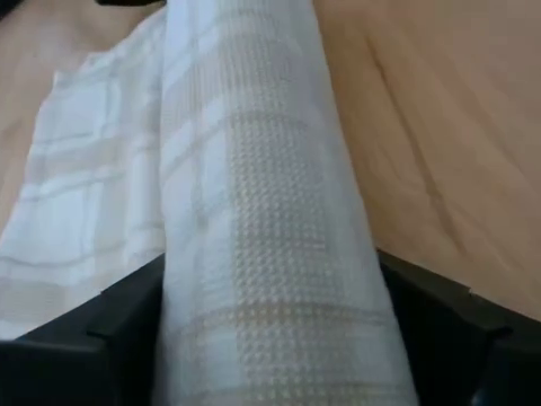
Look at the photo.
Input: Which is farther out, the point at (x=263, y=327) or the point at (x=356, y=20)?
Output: the point at (x=356, y=20)
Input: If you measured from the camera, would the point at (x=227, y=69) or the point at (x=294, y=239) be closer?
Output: the point at (x=294, y=239)
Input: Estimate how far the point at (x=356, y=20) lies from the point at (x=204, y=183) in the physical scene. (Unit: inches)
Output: ~4 in
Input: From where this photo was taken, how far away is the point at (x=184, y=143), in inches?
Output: ~4 in
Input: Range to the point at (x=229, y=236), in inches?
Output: ~3 in
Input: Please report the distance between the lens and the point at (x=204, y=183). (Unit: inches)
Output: ~4 in
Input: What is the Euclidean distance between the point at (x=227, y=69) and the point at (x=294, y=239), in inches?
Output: ~2 in
